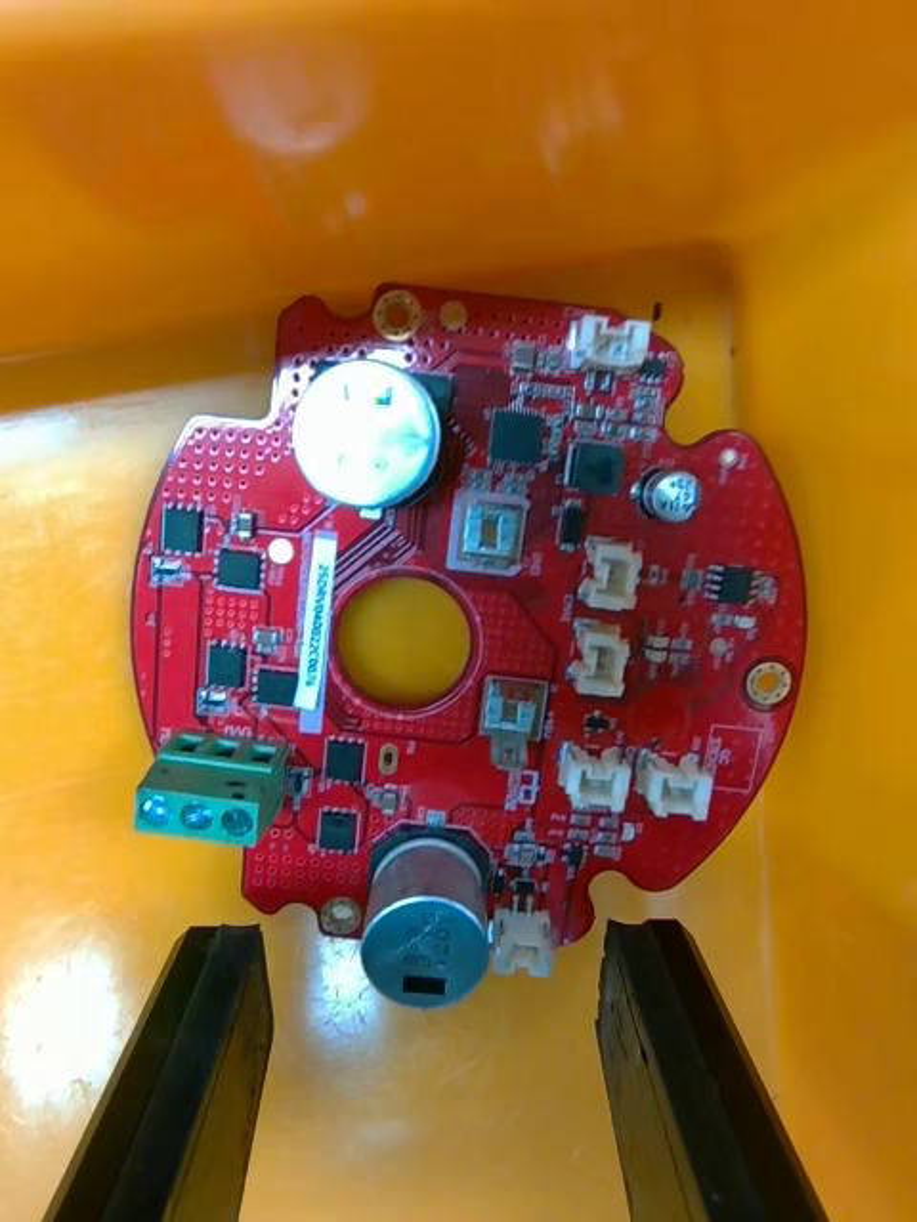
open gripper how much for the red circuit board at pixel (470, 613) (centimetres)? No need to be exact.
It's about 8 cm across.
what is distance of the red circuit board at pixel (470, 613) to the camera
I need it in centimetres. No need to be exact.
The camera is 10 cm from the red circuit board at pixel (470, 613).
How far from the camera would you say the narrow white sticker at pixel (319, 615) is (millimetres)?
101 mm.
